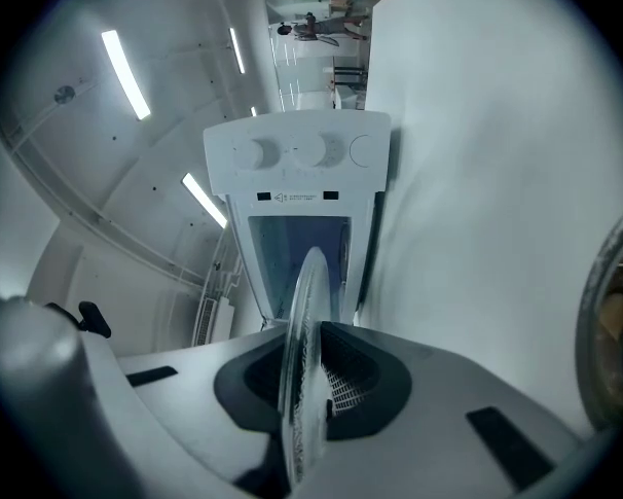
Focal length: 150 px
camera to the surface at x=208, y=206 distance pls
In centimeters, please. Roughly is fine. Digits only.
230
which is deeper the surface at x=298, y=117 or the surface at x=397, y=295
surface at x=397, y=295
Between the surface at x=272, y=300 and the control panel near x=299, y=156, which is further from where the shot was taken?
surface at x=272, y=300
